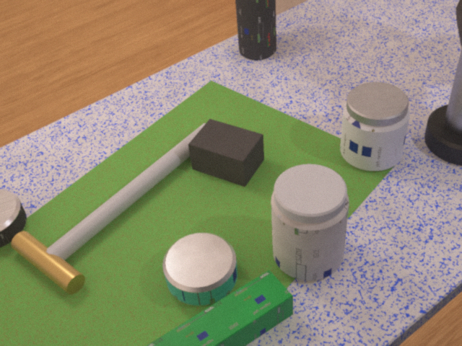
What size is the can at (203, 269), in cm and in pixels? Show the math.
Physical size: about 8.4 cm
Edges: (163, 269), (237, 269)
Size in pixels = 237 - 163 = 74 px
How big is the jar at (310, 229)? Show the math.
Physical size: about 13.3 cm
Edges: (310, 164), (310, 280)
Size in pixels = 280 - 164 = 116 px
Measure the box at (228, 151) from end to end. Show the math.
Physical size: about 10.2 cm
Edges: (191, 139), (261, 163)
Size in pixels = sqrt((261 - 191)^2 + (163 - 139)^2) = 74 px
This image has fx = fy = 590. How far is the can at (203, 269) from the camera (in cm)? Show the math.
Distance = focal length * physical size / size in pixels = 590 * 8.4 / 74 = 67.0 cm
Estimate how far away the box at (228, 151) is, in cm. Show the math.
Distance = focal length * physical size / size in pixels = 590 * 10.2 / 74 = 81.3 cm
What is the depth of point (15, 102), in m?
2.345
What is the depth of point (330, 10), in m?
1.112
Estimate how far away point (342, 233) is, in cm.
64.3
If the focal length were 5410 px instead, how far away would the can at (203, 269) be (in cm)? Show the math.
Distance = focal length * physical size / size in pixels = 5410 * 8.4 / 74 = 614.1 cm
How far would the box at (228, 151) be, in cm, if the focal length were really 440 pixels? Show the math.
Distance = focal length * physical size / size in pixels = 440 * 10.2 / 74 = 60.6 cm
